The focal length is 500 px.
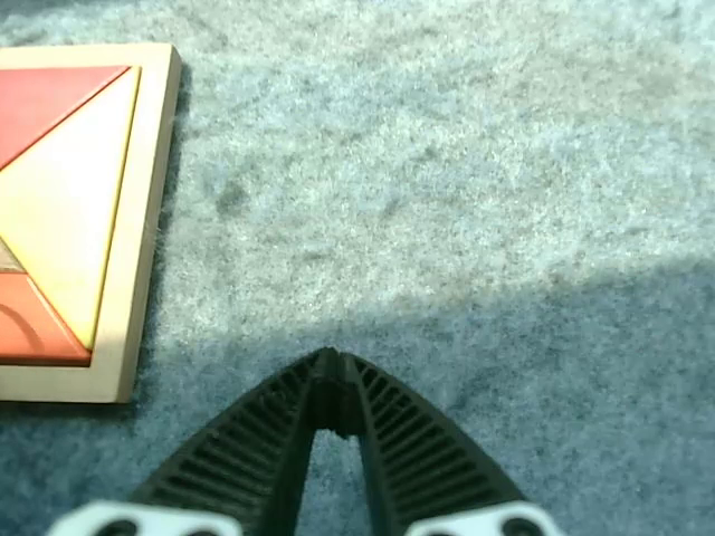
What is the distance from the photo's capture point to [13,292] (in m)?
0.152

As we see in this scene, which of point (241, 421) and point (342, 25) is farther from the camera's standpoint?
point (342, 25)

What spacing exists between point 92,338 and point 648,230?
6.64 inches

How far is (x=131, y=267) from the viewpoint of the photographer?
0.152 metres

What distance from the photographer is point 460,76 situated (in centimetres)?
17.4

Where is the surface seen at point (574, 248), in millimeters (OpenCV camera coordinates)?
(62, -6, 155)

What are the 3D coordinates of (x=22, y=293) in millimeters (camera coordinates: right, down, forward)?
(-105, 7, 152)

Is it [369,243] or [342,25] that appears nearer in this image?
[369,243]

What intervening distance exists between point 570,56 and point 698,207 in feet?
0.214

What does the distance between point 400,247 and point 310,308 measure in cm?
3.4

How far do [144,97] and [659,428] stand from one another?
0.187 meters

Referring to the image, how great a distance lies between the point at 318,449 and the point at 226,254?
0.218 feet

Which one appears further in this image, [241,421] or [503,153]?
[503,153]

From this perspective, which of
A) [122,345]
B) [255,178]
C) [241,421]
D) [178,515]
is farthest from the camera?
[255,178]

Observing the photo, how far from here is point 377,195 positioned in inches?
6.42

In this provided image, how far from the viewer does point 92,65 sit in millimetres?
173

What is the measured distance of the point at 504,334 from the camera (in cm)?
14.9

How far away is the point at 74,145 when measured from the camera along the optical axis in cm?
16.4

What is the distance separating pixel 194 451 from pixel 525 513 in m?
0.055

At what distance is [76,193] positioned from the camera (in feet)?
0.524

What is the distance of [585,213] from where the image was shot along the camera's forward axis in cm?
15.7

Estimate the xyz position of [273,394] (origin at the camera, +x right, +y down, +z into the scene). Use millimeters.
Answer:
(-21, 27, 106)

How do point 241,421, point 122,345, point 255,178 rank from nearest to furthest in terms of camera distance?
point 241,421 → point 122,345 → point 255,178
